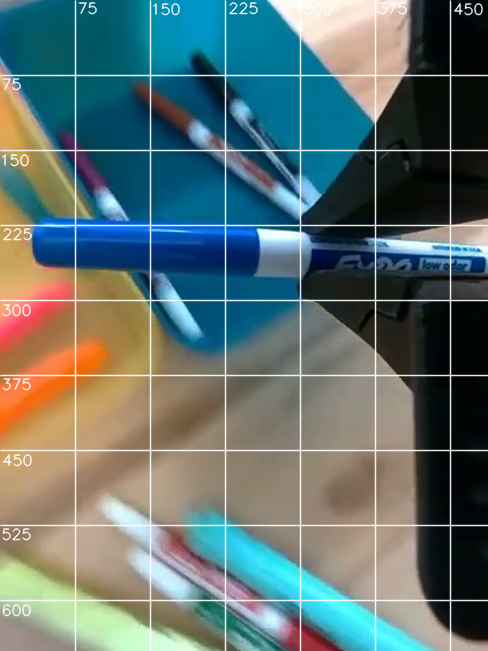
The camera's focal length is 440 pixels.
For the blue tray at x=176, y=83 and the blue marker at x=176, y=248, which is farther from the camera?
the blue tray
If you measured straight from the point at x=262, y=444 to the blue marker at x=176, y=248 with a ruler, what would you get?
5.8 inches
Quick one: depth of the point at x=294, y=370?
8.9 inches
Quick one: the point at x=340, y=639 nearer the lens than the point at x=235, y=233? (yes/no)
no
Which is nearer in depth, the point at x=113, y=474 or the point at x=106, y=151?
the point at x=113, y=474
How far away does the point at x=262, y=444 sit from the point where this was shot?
8.5 inches
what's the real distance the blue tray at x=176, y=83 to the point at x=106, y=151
2.5 inches
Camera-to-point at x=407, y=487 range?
8.6 inches
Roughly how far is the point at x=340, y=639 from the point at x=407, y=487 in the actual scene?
2.8 inches
